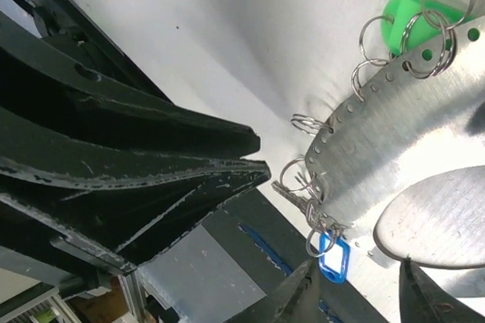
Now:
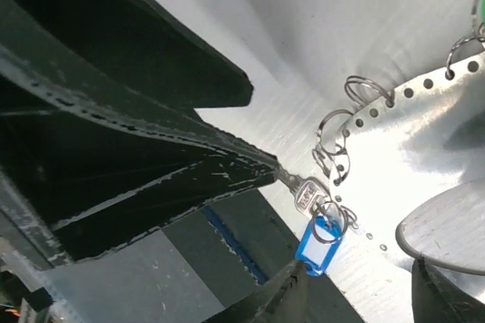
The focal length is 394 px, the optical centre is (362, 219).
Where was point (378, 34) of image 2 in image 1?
[305, 74]
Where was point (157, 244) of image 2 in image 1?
[229, 265]
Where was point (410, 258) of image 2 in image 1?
[396, 262]
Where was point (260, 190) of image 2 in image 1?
[276, 215]
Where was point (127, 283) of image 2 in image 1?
[222, 301]
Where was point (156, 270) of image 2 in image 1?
[235, 288]
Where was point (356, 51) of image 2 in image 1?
[296, 91]
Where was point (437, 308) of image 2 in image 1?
on the gripper
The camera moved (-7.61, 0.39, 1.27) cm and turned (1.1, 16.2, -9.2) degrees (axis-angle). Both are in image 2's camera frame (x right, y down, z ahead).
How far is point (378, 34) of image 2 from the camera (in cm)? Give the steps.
Match in image 1: (305, 74)
Lens distortion: small
With the camera's turn undone = (305, 74) rotated by (-1.1, -16.2, 9.2) degrees = (211, 55)
Shift in x = 211 − 378 = -167 px
Pixels from centre = 211 − 362 = -151 px
Depth = (focal length × move right − pixels from centre × move ahead) / shift = (394 × (-7.61) − (-151) × 1.27) / (-167) = (-2998.34 − (-191.77)) / (-167) = -2806.57 / (-167) = 16.8 cm
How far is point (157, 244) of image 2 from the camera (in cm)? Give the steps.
Match in image 1: (229, 265)
Lens distortion: small
With the camera's turn undone = (229, 265) rotated by (-1.1, -16.2, 9.2) degrees = (80, 245)
Shift in x = 80 − 157 = -77 px
Pixels from centre = 80 − 362 = -282 px
Depth = (focal length × move right − pixels from centre × move ahead) / shift = (394 × (-7.61) − (-282) × 1.27) / (-77) = (-2998.34 − (-358.14)) / (-77) = -2640.2 / (-77) = 34.3 cm
